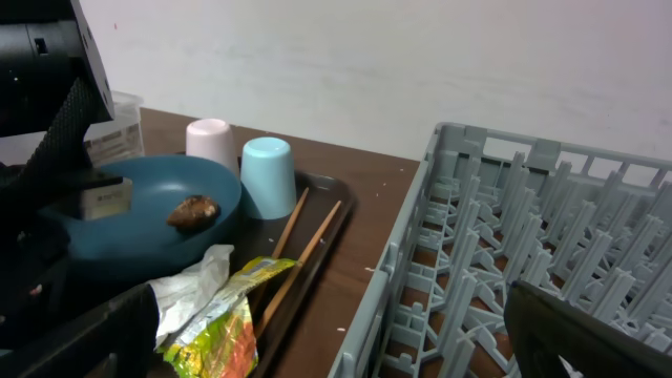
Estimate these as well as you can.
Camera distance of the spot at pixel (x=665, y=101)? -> 468 mm.
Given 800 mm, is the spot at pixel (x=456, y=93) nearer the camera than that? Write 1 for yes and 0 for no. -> 1
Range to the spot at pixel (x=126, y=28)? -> 685 mm.
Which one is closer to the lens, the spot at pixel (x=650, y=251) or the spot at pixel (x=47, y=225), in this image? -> The spot at pixel (x=47, y=225).
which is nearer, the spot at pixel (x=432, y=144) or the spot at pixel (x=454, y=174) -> The spot at pixel (x=432, y=144).
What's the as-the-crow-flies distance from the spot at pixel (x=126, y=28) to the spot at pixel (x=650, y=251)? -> 914 mm.
